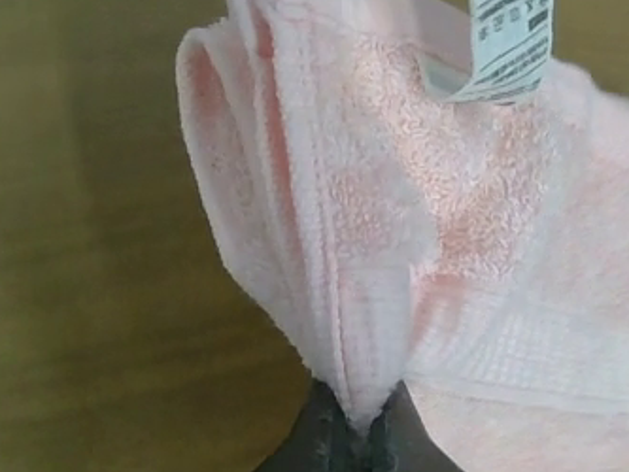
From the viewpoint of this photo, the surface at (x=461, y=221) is 205mm away.
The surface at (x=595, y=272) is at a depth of 235mm.
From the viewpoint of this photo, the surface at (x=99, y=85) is 225mm away.
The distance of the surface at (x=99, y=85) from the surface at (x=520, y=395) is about 160mm.
